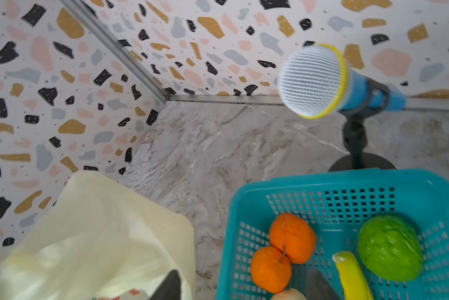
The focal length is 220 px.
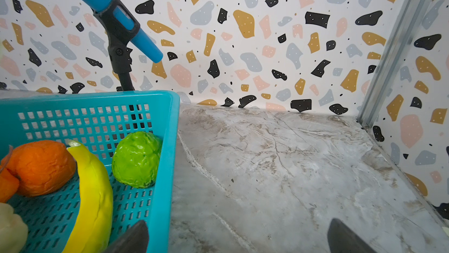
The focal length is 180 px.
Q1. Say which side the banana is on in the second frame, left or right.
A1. left

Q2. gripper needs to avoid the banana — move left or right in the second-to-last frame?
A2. left

